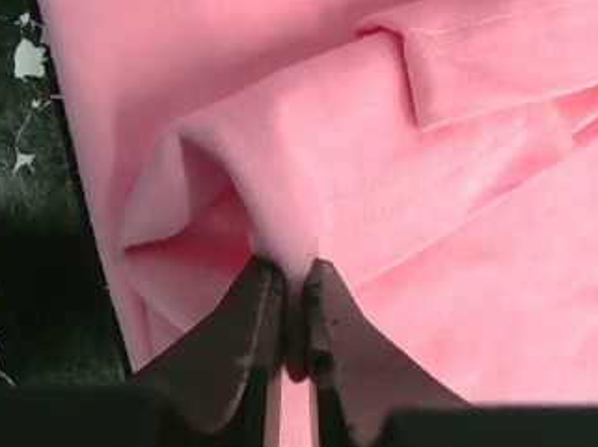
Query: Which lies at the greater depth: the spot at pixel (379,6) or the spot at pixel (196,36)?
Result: The more distant is the spot at pixel (379,6).
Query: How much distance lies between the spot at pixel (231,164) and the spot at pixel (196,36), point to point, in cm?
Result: Best guess: 4.1 centimetres.
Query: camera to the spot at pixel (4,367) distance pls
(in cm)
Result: It's 14.7 centimetres away.
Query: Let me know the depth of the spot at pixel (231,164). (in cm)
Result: It's 13.3 centimetres away.
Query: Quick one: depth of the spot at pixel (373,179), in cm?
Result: Looks like 15.9 centimetres.
